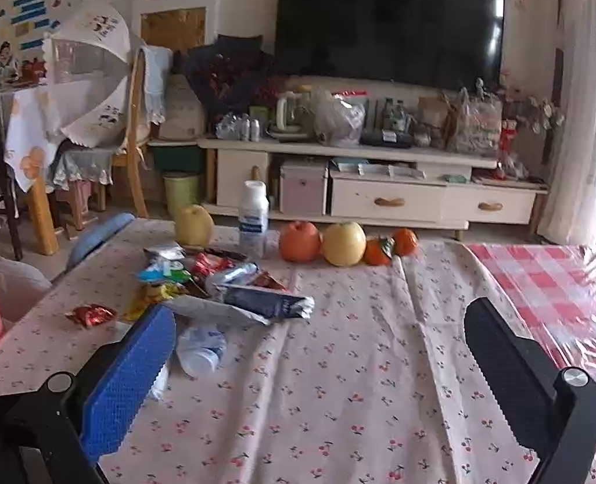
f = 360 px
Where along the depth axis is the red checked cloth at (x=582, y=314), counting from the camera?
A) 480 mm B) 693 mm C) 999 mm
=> A
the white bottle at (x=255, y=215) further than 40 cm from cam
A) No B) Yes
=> B
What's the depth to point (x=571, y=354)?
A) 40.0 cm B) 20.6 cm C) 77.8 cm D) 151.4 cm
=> A
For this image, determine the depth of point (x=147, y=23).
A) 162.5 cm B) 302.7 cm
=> A
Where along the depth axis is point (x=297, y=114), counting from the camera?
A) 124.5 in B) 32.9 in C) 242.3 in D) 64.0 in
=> D
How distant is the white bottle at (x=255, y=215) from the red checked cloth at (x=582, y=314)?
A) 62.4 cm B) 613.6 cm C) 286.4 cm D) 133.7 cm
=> A
